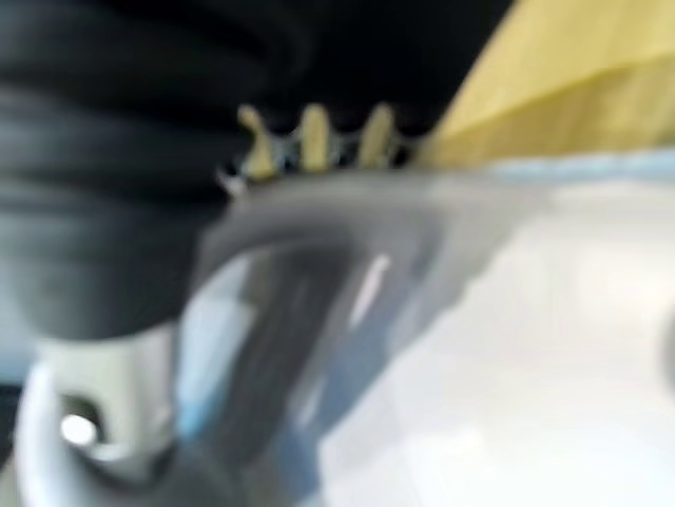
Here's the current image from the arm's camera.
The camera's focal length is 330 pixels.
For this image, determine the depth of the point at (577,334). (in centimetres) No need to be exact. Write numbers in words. Twelve centimetres.
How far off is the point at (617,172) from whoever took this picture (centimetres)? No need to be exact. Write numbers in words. Eleven centimetres.
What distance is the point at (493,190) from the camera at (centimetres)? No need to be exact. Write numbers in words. Eleven centimetres.
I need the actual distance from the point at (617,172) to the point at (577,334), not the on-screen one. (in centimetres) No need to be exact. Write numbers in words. Six centimetres.
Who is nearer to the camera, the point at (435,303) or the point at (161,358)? The point at (161,358).
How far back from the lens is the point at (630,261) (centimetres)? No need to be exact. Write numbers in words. Eleven centimetres.
